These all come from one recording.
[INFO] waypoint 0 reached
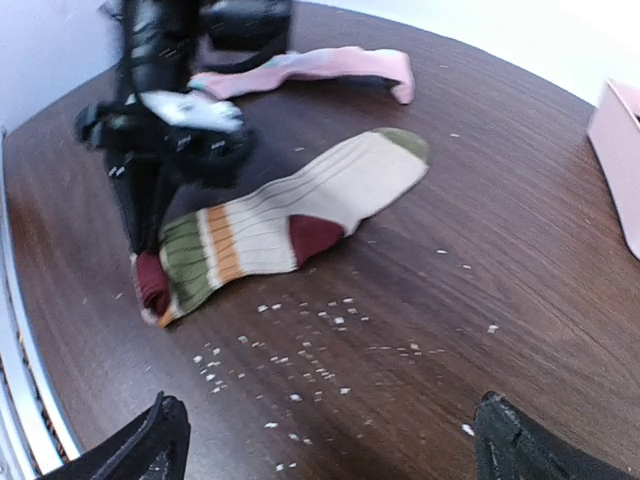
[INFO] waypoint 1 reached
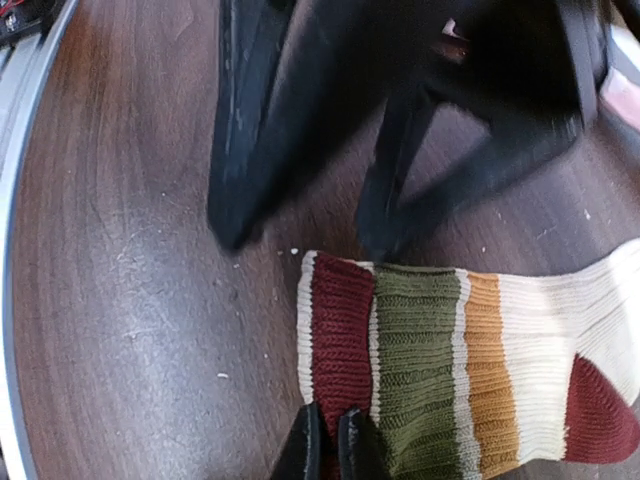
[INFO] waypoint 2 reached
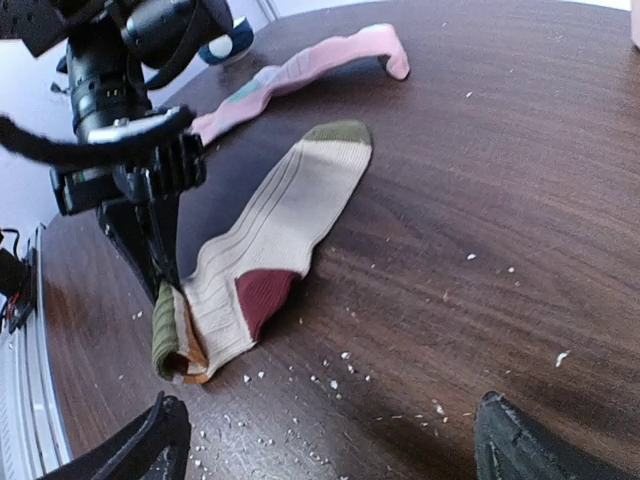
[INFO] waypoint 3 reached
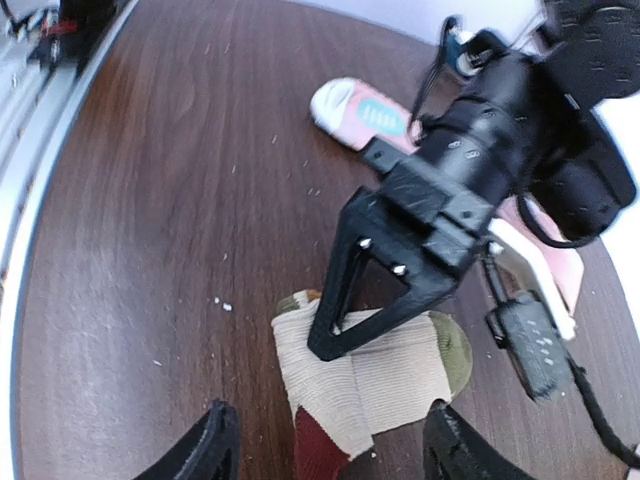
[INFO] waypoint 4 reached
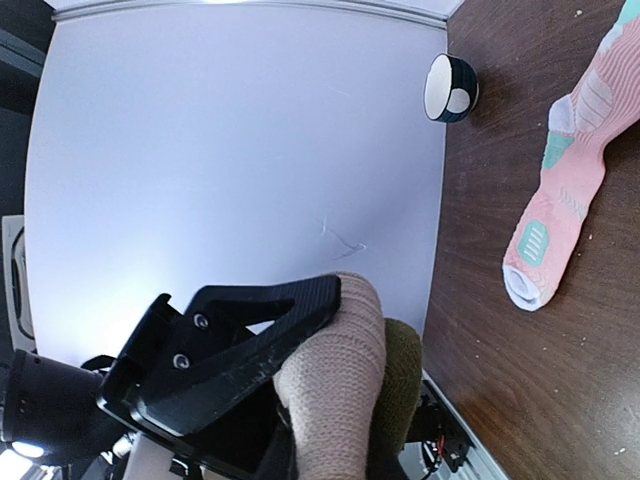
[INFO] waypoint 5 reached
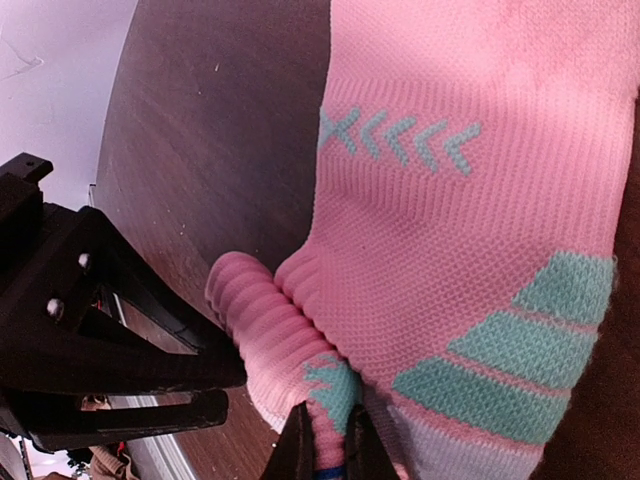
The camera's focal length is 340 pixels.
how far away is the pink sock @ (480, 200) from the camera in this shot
2.8 in
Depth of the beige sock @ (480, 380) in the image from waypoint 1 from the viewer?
4.2 in
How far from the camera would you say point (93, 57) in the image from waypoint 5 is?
15.9 in
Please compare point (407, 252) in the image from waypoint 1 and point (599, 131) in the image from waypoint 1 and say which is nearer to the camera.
point (407, 252) in the image from waypoint 1
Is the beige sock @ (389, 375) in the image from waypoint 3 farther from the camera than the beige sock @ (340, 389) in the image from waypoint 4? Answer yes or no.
yes
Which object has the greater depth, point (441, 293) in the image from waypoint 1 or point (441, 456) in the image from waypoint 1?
point (441, 293) in the image from waypoint 1
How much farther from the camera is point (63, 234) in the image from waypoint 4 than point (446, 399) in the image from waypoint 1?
19.8 in
